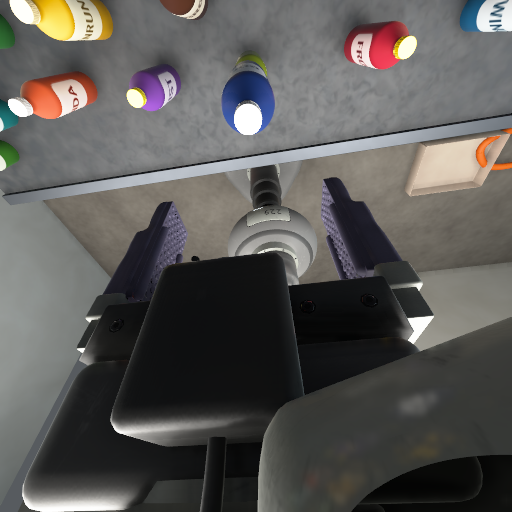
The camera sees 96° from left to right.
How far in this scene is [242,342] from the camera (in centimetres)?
4.1

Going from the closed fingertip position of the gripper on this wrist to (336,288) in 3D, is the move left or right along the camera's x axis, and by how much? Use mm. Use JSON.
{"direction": "right", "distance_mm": 29}

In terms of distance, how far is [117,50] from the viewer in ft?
1.979

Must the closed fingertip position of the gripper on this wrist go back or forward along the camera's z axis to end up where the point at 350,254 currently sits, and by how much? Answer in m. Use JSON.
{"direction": "back", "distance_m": 0.058}

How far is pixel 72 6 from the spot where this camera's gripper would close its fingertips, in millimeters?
623

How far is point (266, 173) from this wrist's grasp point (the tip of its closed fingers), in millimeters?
1108

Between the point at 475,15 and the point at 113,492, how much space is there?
0.943 meters

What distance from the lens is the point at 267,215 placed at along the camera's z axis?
75.7 cm

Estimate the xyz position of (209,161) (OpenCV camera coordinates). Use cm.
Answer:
(-16.2, -32.8, 80.3)

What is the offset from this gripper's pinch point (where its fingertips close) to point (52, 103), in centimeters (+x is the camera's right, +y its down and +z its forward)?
(-44.8, -30.7, 35.9)

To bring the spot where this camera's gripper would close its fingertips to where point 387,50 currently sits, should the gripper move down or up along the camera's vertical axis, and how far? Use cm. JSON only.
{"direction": "up", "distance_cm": 36.8}

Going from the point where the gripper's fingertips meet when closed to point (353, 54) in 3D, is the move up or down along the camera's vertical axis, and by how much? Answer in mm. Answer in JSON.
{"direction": "up", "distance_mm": 455}

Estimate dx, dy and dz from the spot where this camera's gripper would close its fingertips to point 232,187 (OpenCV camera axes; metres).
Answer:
(-0.172, -0.482, 1.579)

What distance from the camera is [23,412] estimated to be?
4.835 ft

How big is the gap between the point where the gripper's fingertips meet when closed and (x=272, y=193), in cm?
97.5

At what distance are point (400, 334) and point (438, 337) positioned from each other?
2.502m

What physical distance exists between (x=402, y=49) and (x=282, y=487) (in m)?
0.620

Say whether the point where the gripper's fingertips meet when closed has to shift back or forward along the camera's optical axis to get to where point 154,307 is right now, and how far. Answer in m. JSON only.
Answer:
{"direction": "back", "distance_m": 0.105}

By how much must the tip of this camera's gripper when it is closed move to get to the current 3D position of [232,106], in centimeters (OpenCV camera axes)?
(-2.5, -15.5, 13.4)

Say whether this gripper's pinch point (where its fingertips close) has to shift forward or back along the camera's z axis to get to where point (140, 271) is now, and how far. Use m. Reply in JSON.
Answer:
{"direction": "back", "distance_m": 0.049}
